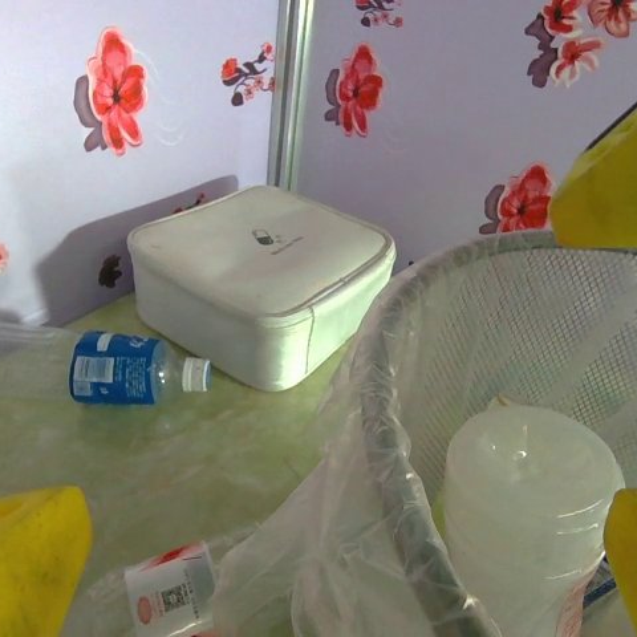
Suppose a leash fixed at the camera lets a toy go as far as the blue-labelled bottle at (114, 368) at most. Could the toy get to the red-labelled bottle at (169, 596)?
(A) yes (B) no
-> (A) yes
Is `depth(the red-labelled bottle at (169, 596)) - depth(the blue-labelled bottle at (114, 368))` negative or positive?
(A) positive (B) negative
-> (B) negative
